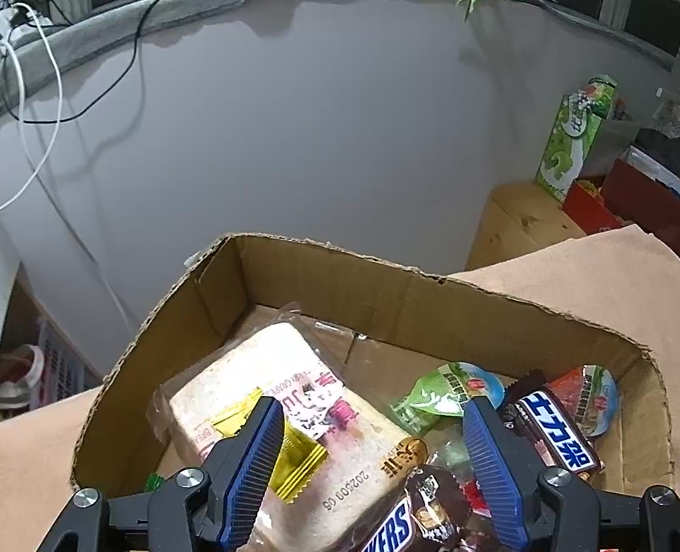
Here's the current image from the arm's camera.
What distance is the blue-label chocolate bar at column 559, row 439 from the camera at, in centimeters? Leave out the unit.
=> 15.7
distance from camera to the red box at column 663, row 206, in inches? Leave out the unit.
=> 21.3
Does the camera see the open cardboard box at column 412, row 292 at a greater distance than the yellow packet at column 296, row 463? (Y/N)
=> Y
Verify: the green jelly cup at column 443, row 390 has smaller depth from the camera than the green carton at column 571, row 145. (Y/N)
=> Y
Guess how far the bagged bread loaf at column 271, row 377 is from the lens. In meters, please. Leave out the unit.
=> 0.170
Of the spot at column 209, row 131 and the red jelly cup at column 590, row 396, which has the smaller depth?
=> red jelly cup at column 590, row 396
